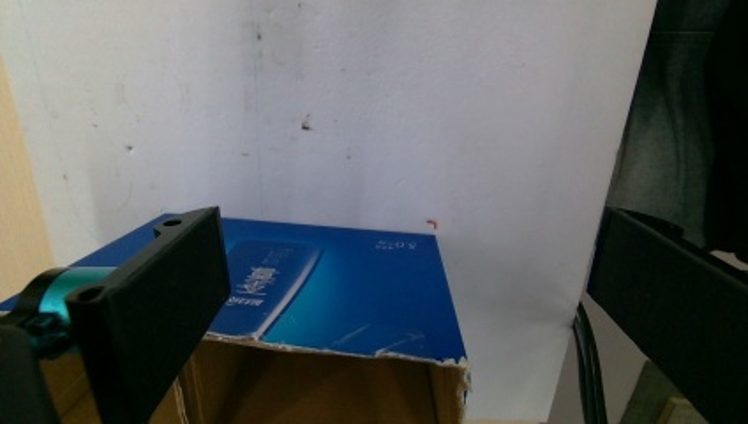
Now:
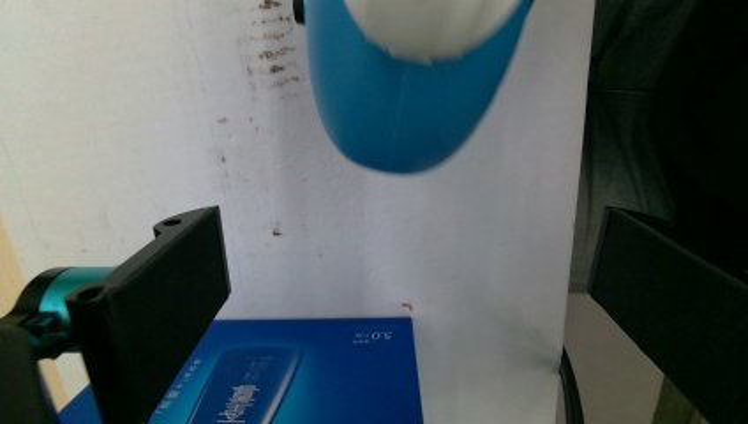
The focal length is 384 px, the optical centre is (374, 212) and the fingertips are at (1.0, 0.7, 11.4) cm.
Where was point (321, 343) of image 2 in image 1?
[343, 244]
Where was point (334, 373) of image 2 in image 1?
[358, 268]
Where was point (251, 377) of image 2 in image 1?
[270, 262]
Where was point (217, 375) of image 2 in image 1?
[234, 257]
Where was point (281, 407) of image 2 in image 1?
[302, 290]
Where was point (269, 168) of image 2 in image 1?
[306, 52]
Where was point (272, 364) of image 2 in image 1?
[292, 255]
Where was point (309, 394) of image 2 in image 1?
[330, 284]
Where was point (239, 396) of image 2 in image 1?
[258, 275]
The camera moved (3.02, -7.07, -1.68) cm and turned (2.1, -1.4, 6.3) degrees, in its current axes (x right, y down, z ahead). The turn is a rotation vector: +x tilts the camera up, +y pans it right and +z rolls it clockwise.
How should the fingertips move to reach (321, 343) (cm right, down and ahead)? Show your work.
In image 1: (343, 244)
Lens distortion: small
Corrected for the turn = (343, 244) rotated by (-2.1, 1.4, -6.3) degrees = (357, 261)
Parallax in y = 261 - 343 = -82 px
Pixels from centre = 261 - 212 = 49 px
Depth = (focal length * move down - pixels from centre * move ahead) / parallax = (384 * (-7.07) - 49 * (-1.68)) / (-82) = (-2714.88 - (-82.32)) / (-82) = -2632.56 / (-82) = 32.1 cm
Right of the camera = (x - centre x) * depth / focal length = (321 - 374) * 32.1 / 384 = -4.4 cm
Down from the camera = (y - centre y) * depth / focal length = (343 - 212) * 32.1 / 384 = 11.0 cm
From the fingertips = (right, down, depth) - fingertips = (-4.4, 11.0, 32.1) - (1.0, 0.7, 11.4) = (-5.4, 10.3, 20.7) cm
Would the fingertips close on that exact spot? no
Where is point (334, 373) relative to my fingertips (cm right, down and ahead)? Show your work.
In image 1: (358, 268)
Lens distortion: small
Corrected for the turn = (358, 268) rotated by (-2.1, 1.4, -6.3) degrees = (374, 283)
Parallax in y = 283 - 373 = -90 px
Pixels from centre = 283 - 212 = 71 px
Depth = (focal length * move down - pixels from centre * move ahead) / parallax = (384 * (-7.07) - 71 * (-1.68)) / (-90) = (-2714.88 - (-119.28)) / (-90) = -2595.6 / (-90) = 28.8 cm
Right of the camera = (x - centre x) * depth / focal length = (334 - 374) * 28.8 / 384 = -3.0 cm
Down from the camera = (y - centre y) * depth / focal length = (373 - 212) * 28.8 / 384 = 12.1 cm
From the fingertips = (right, down, depth) - fingertips = (-3.0, 12.1, 28.8) - (1.0, 0.7, 11.4) = (-4.0, 11.4, 17.4) cm
Would the fingertips close on that exact spot? no
